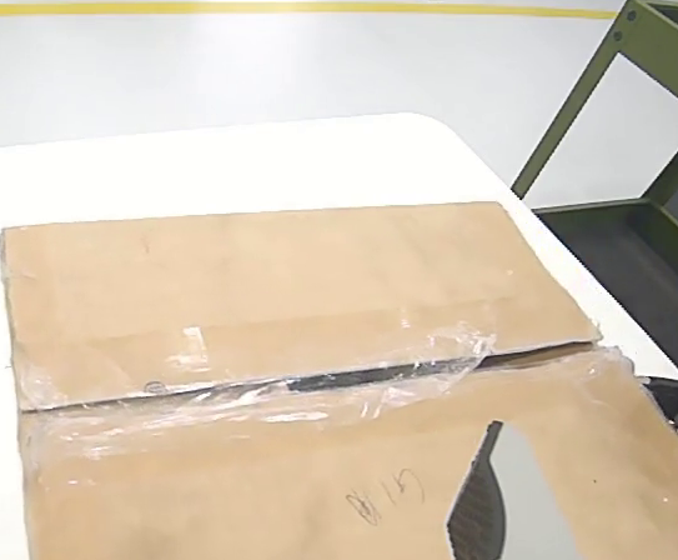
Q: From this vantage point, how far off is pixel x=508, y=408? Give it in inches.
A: 11.5 inches
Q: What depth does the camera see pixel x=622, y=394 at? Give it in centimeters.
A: 32.4 centimeters
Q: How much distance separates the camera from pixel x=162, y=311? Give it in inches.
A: 10.7 inches
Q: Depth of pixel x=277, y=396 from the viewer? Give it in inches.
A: 10.1 inches
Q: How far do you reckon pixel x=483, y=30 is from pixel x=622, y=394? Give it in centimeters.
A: 297.6 centimeters
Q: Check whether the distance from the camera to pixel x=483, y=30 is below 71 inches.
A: no
